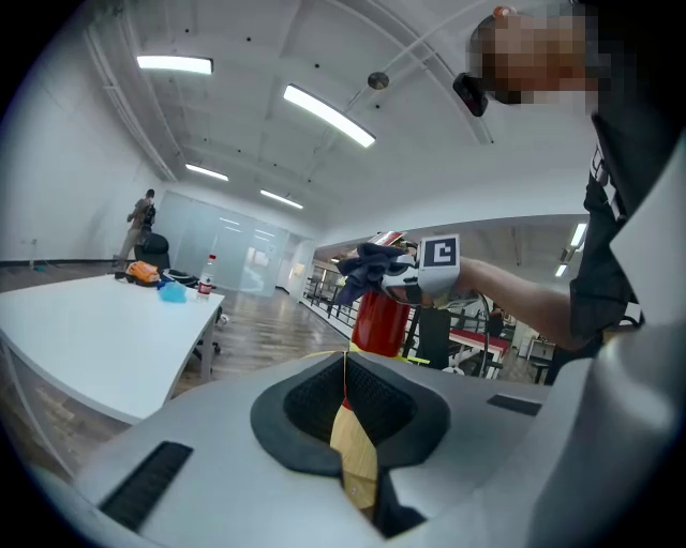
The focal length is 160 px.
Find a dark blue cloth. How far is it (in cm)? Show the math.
Location: (366, 271)
Endpoints: (344, 260), (379, 284)
Apparent size = √((379 − 344)² + (284 − 260)²) = 42 px
Physical size ≈ 8.2 cm
Distance from the camera = focal length × physical size / apparent size = 160 × 8.2 / 42 = 31.2 cm
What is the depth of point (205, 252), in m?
3.965
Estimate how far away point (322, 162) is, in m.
3.512
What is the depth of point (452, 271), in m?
0.187
